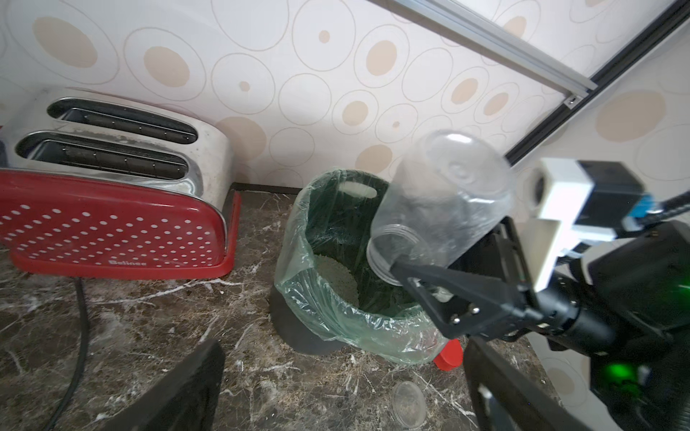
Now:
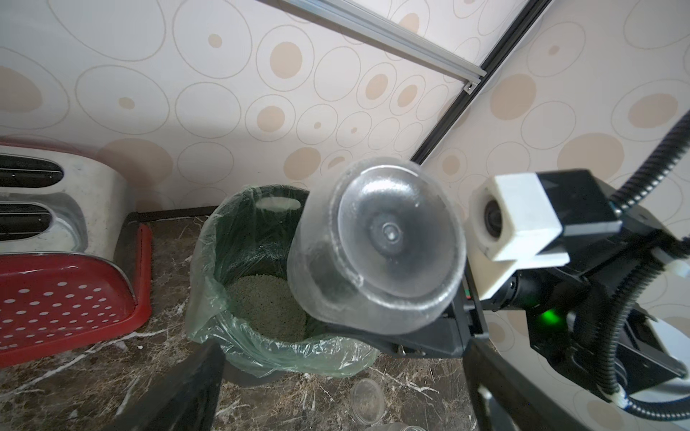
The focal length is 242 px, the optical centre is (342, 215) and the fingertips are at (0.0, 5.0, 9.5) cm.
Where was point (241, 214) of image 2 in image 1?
[326, 192]
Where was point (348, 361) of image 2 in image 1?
[412, 347]
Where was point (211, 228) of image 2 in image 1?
[306, 197]
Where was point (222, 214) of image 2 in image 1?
[314, 187]
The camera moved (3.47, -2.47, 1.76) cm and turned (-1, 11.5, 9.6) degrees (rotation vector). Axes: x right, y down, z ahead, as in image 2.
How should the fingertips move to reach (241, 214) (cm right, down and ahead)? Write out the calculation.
Match in image 1: (326, 192)
Lens distortion: small
With the camera's turn undone = (326, 192) rotated by (1, -11.5, -9.6) degrees = (272, 194)
Shift in x = 272 - 241 = 31 px
Pixels from centre = 272 - 342 = -70 px
Depth = (focal length * move right - pixels from centre * move ahead) / shift = (242 * 3.47 - (-70) * 1.76) / 31 = (839.74 - (-123.2)) / 31 = 962.94 / 31 = 31.1 cm
Right of the camera = (x - centre x) * depth / focal length = (241 - 342) * 31.1 / 242 = -13.0 cm
Down from the camera = (y - centre y) * depth / focal length = (214 - 215) * 31.1 / 242 = -0.1 cm
Offset = (right, down, depth) - fingertips = (-13.0, -0.1, 31.1) - (0.0, 5.0, 9.5) = (-13.0, -5.1, 21.6) cm
Is that point where the fingertips would close? no
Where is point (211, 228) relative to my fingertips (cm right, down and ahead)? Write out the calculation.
Match in image 1: (306, 197)
Lens distortion: small
With the camera's turn undone = (306, 197) rotated by (1, -11.5, -9.6) degrees = (251, 203)
Shift in x = 251 - 211 = 40 px
Pixels from centre = 251 - 342 = -91 px
Depth = (focal length * move right - pixels from centre * move ahead) / shift = (242 * 3.47 - (-91) * 1.76) / 40 = (839.74 - (-160.16)) / 40 = 999.9 / 40 = 25.0 cm
Right of the camera ~ -13.6 cm
Down from the camera ~ 1.2 cm
Offset = (right, down, depth) - fingertips = (-13.6, 1.2, 25.0) - (0.0, 5.0, 9.5) = (-13.6, -3.8, 15.5) cm
Is that point where the fingertips would close? no
